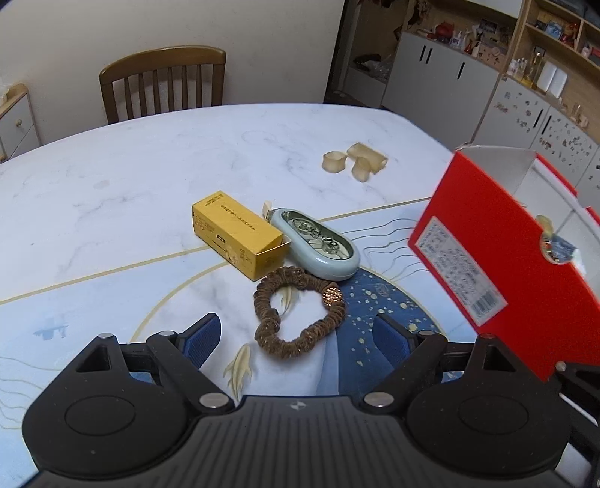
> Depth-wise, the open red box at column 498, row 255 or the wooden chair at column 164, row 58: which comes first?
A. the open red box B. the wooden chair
A.
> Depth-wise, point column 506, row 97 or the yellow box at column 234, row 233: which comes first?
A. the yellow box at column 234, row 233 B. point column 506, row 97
A.
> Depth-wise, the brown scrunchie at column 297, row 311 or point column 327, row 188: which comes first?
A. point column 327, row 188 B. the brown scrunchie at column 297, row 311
B.
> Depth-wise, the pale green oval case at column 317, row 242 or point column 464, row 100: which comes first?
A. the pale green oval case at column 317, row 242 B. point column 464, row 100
A.
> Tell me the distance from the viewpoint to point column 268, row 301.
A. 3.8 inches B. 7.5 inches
B.
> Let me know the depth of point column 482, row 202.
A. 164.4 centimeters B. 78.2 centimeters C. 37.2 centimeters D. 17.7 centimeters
D.
